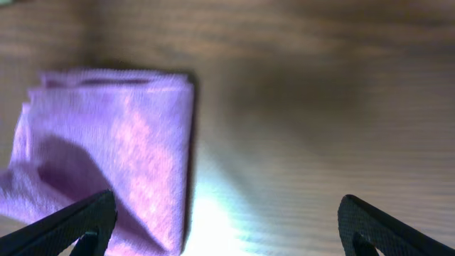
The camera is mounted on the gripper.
Q1. Robot, is the cloth @ (107, 156) under 7.2 centimeters from your finger tips?
A: Yes B: No
A1. B: No

